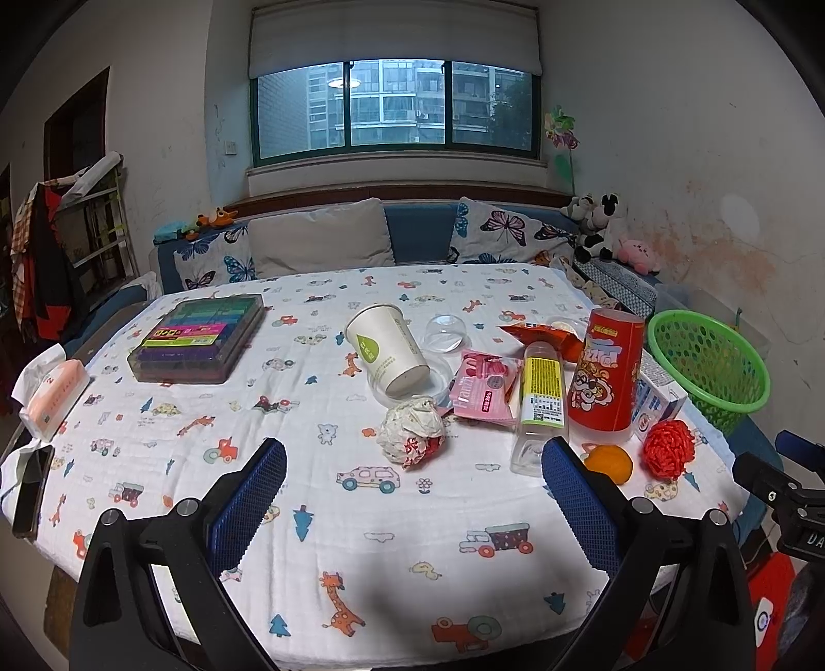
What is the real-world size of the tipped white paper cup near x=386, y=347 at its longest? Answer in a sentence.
I'd put the tipped white paper cup near x=386, y=347 at 9.6 cm.
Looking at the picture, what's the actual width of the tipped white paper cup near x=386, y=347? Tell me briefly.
Somewhere near 5.8 cm.
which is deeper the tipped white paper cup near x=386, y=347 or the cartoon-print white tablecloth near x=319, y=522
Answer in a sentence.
The tipped white paper cup lies farther out.
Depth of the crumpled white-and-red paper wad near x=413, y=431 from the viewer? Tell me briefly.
About 24.4 cm from the camera.
